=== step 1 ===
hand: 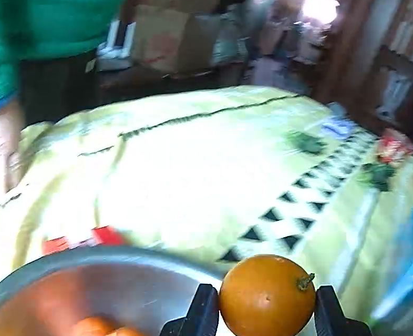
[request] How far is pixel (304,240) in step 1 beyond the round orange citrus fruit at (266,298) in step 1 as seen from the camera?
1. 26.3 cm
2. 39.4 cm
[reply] 2
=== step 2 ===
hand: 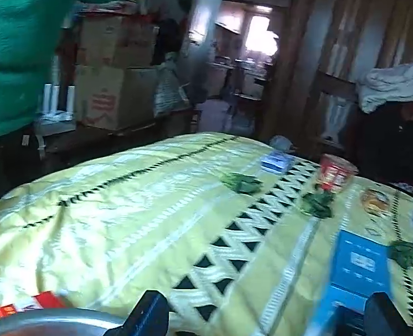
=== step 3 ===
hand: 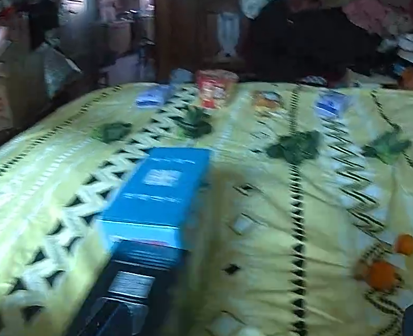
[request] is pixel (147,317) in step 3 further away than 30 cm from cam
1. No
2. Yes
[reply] 1
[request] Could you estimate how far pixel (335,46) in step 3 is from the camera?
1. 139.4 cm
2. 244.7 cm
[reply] 1
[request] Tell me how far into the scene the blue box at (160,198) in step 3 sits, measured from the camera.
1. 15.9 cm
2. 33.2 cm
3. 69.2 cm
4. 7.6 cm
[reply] 2
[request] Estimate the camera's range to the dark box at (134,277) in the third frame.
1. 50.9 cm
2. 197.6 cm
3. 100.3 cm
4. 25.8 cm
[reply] 4
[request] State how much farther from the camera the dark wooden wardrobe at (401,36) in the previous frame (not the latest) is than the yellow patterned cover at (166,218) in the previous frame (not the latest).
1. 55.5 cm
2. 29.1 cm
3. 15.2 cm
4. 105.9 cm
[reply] 4
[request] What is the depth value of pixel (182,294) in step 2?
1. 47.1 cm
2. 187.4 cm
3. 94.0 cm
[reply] 1
